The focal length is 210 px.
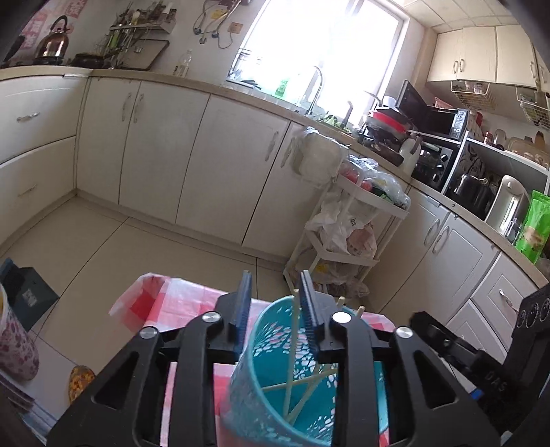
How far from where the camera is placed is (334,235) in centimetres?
81.0

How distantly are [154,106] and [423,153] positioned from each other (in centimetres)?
157.0

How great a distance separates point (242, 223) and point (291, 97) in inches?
36.97

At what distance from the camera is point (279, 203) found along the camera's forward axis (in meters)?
1.009

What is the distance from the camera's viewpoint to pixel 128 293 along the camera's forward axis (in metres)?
0.316

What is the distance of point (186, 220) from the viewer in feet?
3.371

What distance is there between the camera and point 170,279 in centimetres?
30.8

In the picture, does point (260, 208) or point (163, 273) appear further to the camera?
point (260, 208)

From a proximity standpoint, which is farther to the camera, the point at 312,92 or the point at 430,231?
the point at 312,92

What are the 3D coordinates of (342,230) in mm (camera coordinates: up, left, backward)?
(-27, -275, -818)

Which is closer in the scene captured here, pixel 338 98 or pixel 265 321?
pixel 265 321

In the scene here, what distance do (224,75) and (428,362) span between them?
1.536 metres

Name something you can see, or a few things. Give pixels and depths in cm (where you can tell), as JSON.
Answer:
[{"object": "floor", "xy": [103, 248], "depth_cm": 74.1}, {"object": "teal cup", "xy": [296, 371]}, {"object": "worktop", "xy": [151, 309]}]

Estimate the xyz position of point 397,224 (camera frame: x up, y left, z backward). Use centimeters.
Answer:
(-0.4, -59.2, -88.5)

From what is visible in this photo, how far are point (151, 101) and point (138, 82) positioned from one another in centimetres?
14.0

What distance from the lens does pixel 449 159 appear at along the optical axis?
863mm

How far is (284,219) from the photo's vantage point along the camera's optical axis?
41.34 inches

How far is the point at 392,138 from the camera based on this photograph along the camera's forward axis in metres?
1.085
